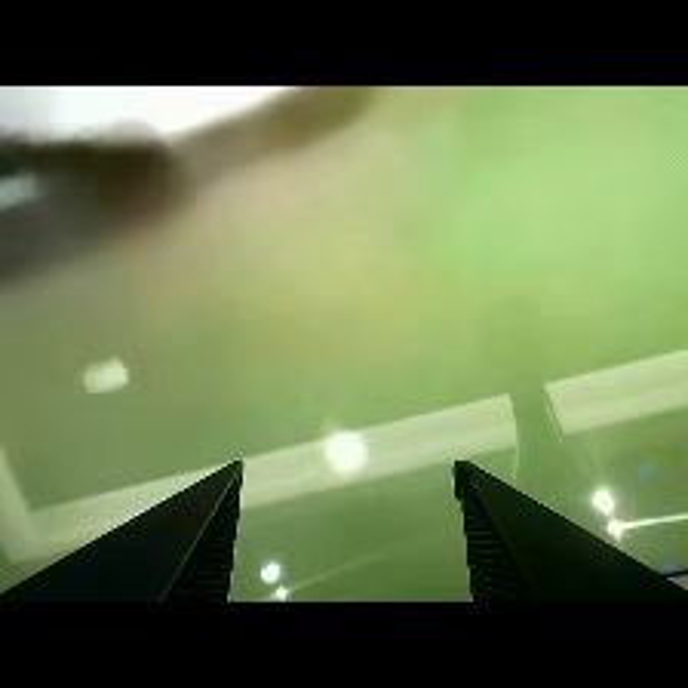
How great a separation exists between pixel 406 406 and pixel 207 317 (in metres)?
0.095

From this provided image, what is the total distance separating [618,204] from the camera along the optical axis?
0.884 feet

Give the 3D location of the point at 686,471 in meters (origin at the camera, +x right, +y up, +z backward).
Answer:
(0.148, -0.047, -0.298)

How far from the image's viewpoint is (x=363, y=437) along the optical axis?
1.066ft

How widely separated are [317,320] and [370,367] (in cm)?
2.9

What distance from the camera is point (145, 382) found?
0.340 m

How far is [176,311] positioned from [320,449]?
0.089 meters

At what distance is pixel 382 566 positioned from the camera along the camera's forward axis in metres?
0.345

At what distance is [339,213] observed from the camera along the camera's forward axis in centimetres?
29.4

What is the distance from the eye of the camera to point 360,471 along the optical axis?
13.01 inches

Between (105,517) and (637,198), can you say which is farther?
(105,517)

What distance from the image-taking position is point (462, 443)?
316 millimetres

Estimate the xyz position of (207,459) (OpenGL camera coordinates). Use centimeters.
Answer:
(-5.3, -4.8, -34.6)

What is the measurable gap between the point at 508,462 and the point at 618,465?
0.145 feet

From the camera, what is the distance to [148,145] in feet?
0.989

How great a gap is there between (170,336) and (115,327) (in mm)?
27

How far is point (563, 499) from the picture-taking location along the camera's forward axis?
315 mm

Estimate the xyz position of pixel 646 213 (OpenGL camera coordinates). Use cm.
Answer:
(11.8, 5.2, -26.8)

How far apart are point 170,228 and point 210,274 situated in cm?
2.5
